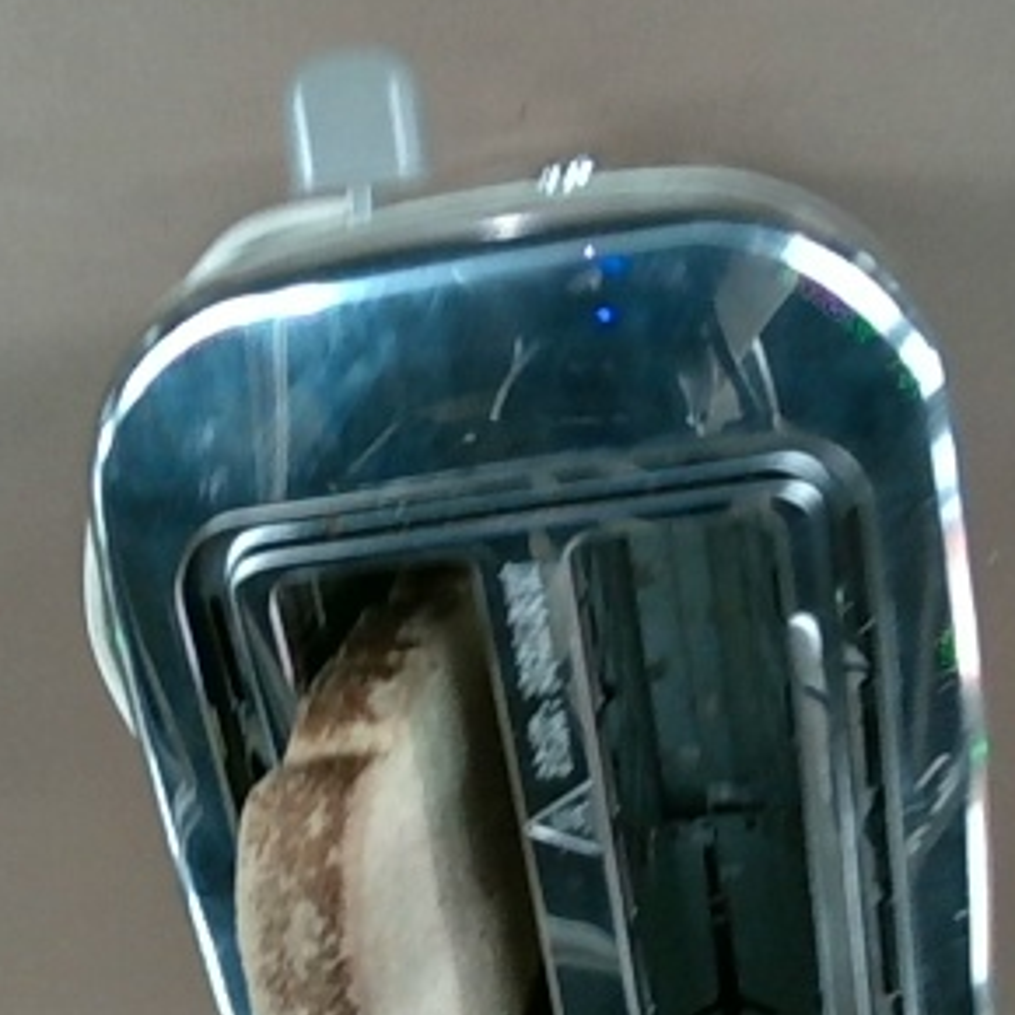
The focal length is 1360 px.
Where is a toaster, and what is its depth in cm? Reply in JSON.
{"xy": [642, 400], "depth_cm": 21.8}
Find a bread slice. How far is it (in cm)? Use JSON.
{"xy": [383, 880], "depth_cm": 22.6}
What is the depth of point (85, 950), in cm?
48.7
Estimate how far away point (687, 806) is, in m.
0.268
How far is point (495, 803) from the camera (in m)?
0.266
